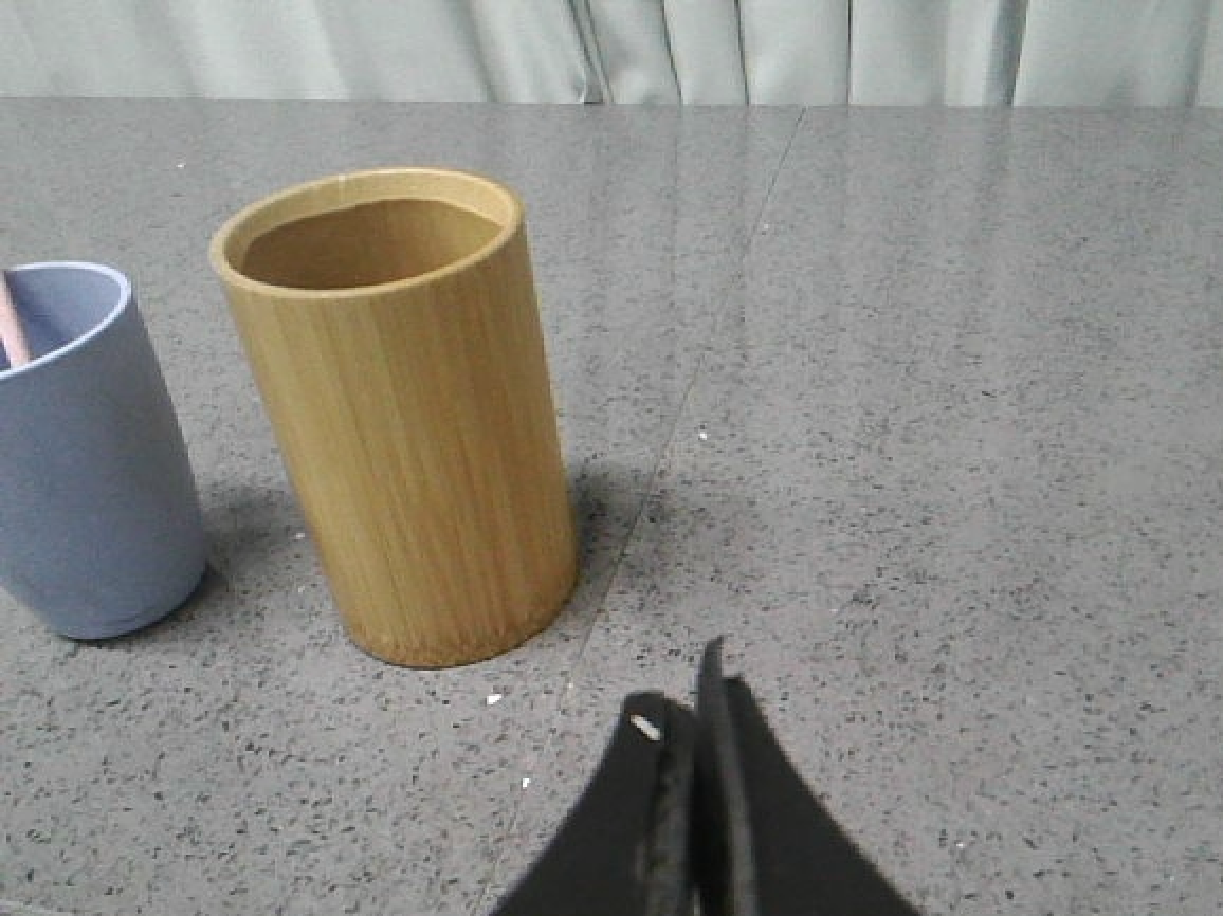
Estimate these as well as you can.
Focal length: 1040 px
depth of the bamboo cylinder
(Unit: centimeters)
Somewhere near 32.0 cm.
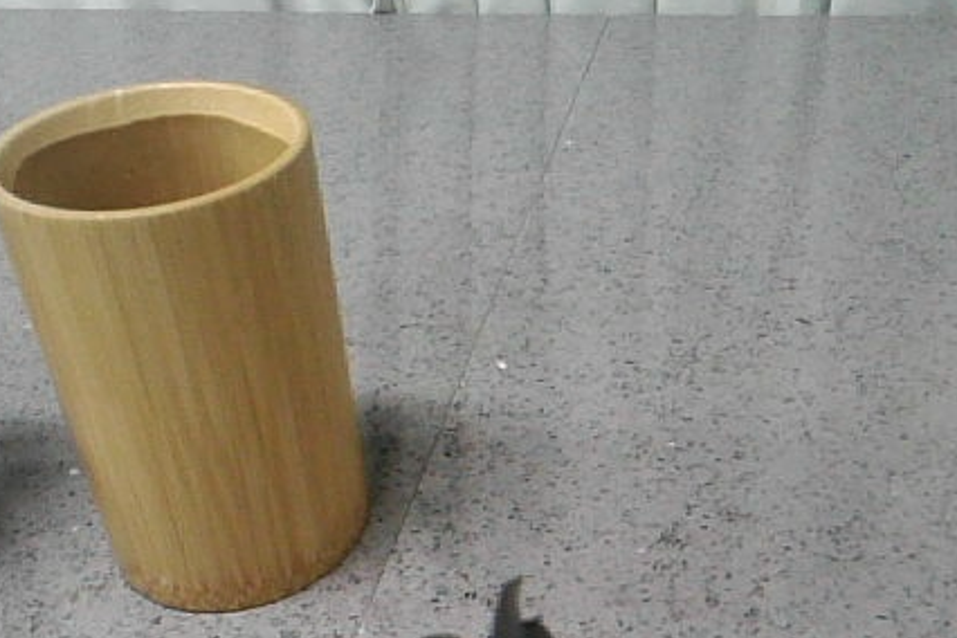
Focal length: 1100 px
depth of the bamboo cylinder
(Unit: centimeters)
Somewhere near 27.8 cm.
